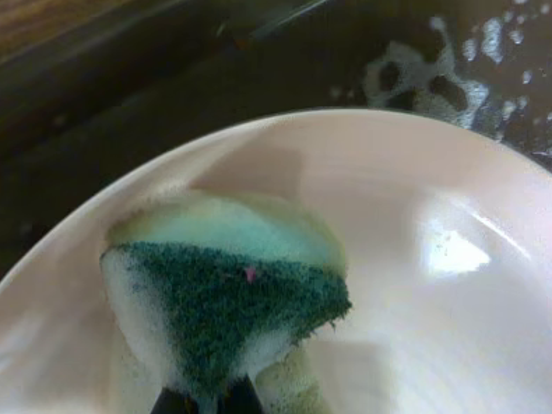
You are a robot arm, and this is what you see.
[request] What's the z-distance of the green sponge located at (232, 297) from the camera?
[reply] Around 3.4 in.
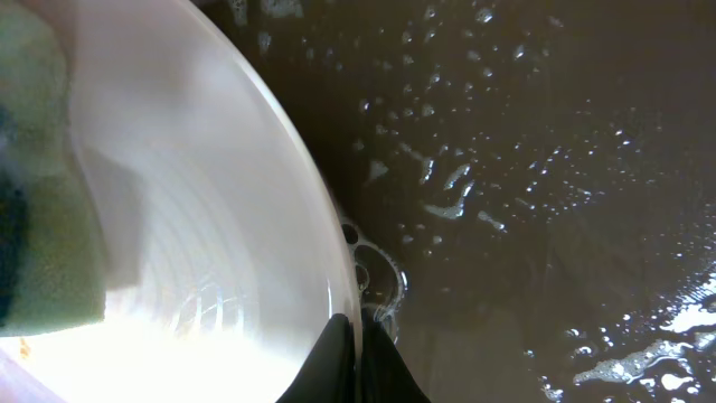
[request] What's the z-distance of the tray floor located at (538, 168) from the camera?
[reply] Around 3.2 in.
